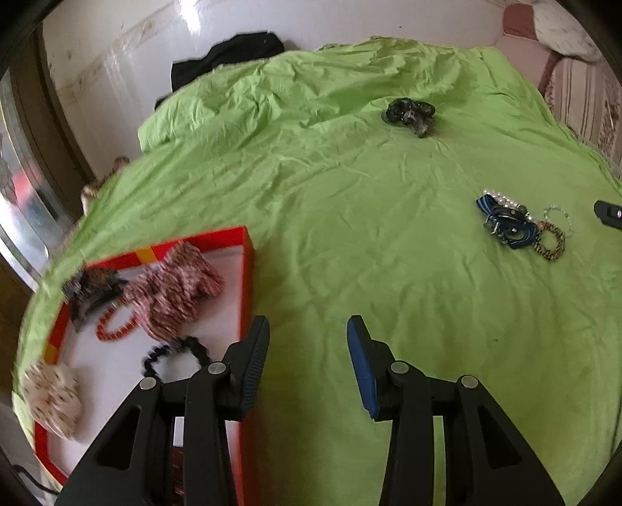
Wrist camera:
Compared with the spot at (166, 285), is the spot at (189, 156) closer to the camera?
Answer: no
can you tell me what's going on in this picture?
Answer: two black gripper jaws reach over a bright green cloth with a red-edged box of scrunchies and bracelets on the left and more hair ties and bracelets lying on the cloth.
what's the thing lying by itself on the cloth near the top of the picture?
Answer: a shiny black scrunchie
Of the red tray seen at (248, 249) and the red-and-white scrunchie seen at (176, 290), which is a longer way from the camera?
Answer: the red tray
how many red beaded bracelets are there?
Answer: there is one red beaded bracelet.
How far do you reckon the spot at (166, 285) is from the red-and-white scrunchie seen at (176, 290)? (in mm)
Answer: 12 mm
